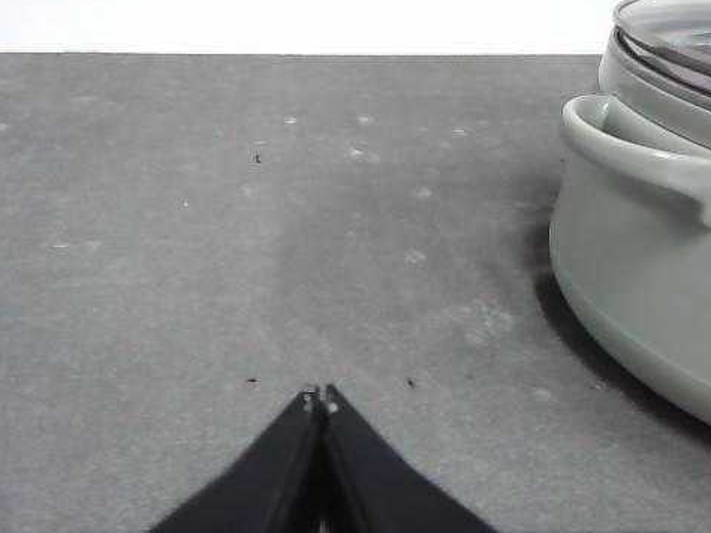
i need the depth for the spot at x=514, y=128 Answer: Around 58.0 cm.
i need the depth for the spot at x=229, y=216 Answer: Around 42.8 cm.
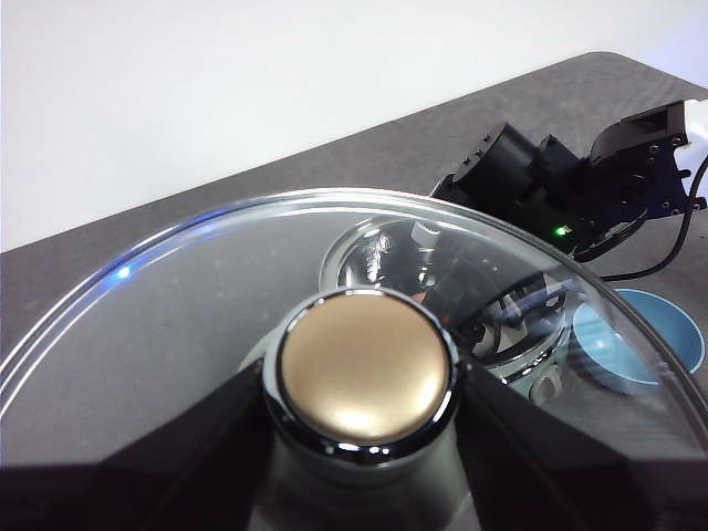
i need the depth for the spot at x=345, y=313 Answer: Around 11.0 cm.
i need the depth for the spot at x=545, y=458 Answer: Around 8.0 cm.
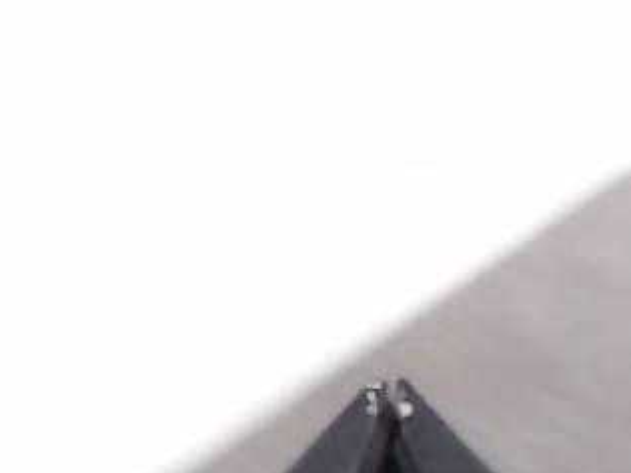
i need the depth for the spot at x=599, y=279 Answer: Around 99.4 cm.
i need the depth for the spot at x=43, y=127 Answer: Around 78.2 cm.
